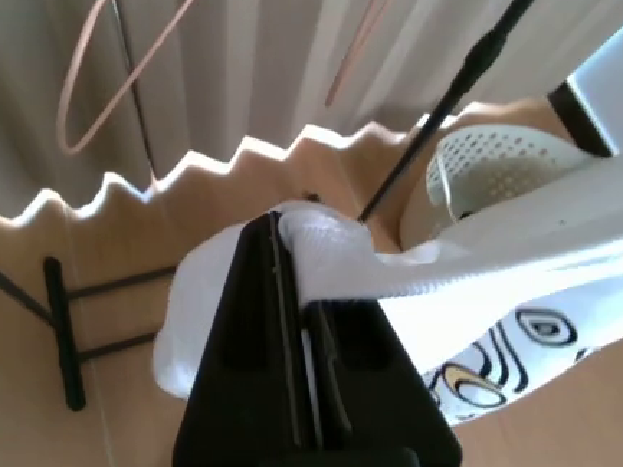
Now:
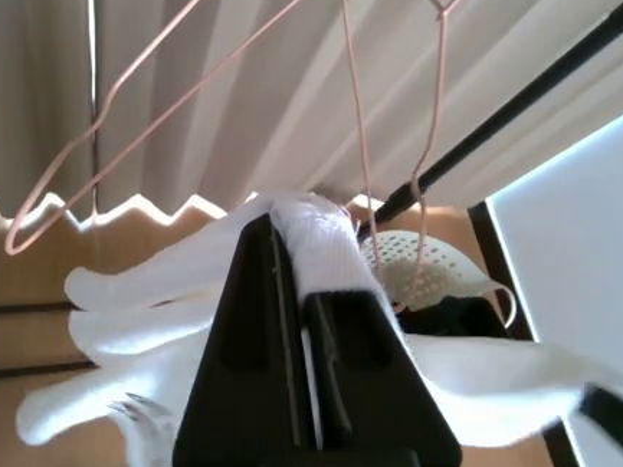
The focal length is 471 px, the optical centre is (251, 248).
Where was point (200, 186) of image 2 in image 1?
[249, 127]
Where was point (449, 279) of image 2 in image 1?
[542, 169]
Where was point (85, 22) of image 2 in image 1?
out of view
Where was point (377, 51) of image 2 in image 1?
out of view
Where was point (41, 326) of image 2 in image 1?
[130, 299]
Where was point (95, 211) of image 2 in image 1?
[154, 178]
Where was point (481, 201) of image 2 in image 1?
[561, 84]
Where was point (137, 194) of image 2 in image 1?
[189, 151]
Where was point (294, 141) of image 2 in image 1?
[338, 56]
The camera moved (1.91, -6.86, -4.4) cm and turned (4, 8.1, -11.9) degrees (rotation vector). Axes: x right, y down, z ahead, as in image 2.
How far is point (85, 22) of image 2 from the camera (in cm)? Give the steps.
Same point in image 1: out of view, so can't triangulate
Depth ≈ 73.9 cm
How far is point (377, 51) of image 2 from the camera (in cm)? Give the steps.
Same point in image 1: out of view, so can't triangulate
Depth ≈ 97.0 cm
